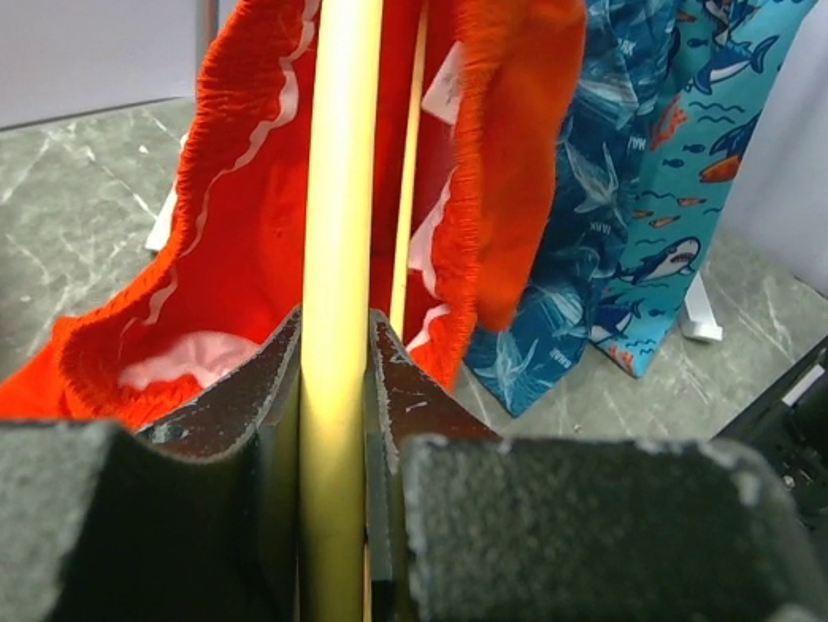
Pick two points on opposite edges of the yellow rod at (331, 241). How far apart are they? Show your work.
Real span ≈ 1.1 cm
Opposite edges: (306, 241), (368, 243)
Span in pixels = √((368 − 306)² + (243 − 241)²) = 62 px
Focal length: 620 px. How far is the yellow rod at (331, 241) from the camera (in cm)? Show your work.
Depth = focal length × real span ÷ span in pixels = 620 × 1.1 ÷ 62 = 11.0 cm
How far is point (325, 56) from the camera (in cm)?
11.4
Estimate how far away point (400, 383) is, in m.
0.096
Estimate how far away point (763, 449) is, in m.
0.542
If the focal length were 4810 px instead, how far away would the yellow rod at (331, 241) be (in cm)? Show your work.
Depth = focal length × real span ÷ span in pixels = 4810 × 1.1 ÷ 62 = 85.3 cm
